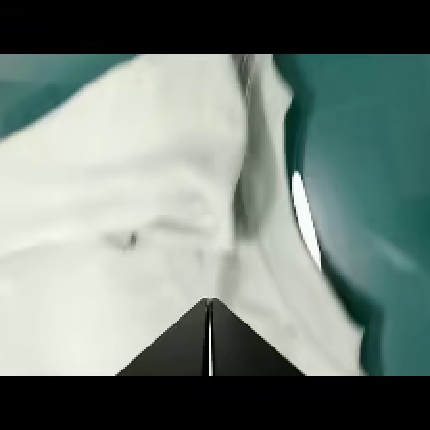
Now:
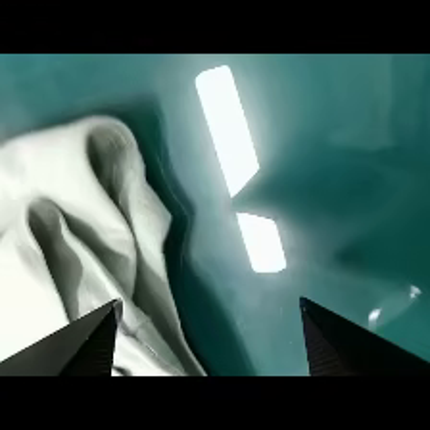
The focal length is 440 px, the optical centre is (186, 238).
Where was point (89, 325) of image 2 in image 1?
on the gripper
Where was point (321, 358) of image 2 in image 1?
on the gripper
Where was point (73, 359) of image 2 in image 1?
on the gripper
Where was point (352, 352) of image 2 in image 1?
on the gripper
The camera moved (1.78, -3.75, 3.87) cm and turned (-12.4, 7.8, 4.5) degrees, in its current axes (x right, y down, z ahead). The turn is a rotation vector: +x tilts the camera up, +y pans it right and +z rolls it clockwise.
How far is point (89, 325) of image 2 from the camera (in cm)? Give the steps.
Match in image 1: it moves with the camera, so can't triangulate
Depth by eye ~ 13.9 cm
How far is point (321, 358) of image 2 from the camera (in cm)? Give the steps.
Match in image 1: it moves with the camera, so can't triangulate
Depth by eye ~ 14.2 cm
